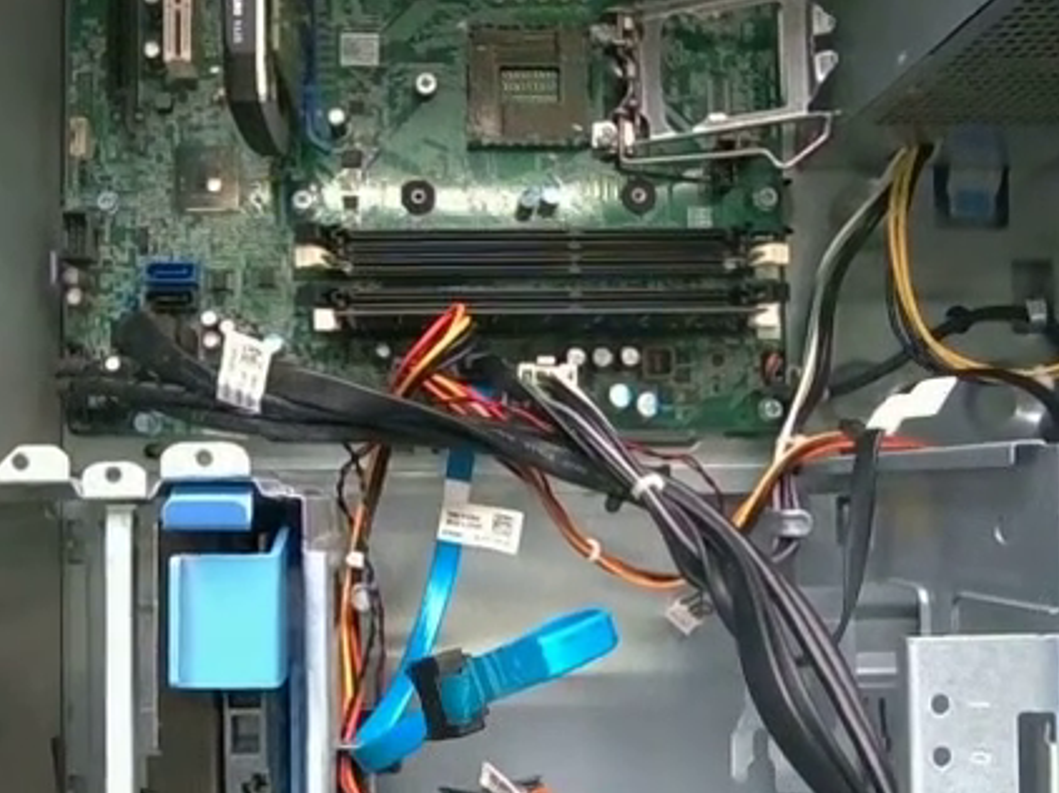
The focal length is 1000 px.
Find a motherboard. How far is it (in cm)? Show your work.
Position in the image: (385, 91)
Edge pixels: (67, 138), (780, 145)
Span in the image = sqrt((780 - 67)^2 + (145 - 138)^2) = 713 px
Physical span: about 23.6 cm
Depth = focal length * physical span / span in the image = 1000 * 23.6 / 713 = 33.1 cm
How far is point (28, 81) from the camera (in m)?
0.306
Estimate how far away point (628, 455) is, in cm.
27.2
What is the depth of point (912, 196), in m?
0.322
